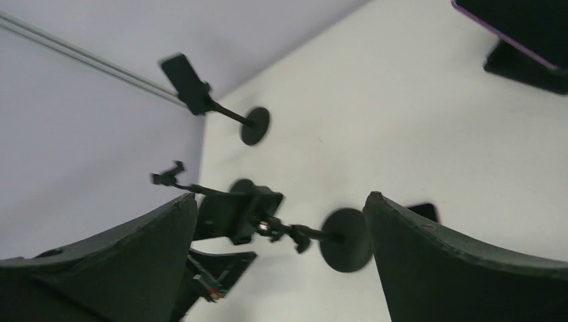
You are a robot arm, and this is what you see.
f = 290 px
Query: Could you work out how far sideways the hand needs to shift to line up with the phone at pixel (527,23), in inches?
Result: 10.6 inches to the right, approximately.
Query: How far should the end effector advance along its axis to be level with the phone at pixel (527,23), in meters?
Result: It's 0.239 meters.
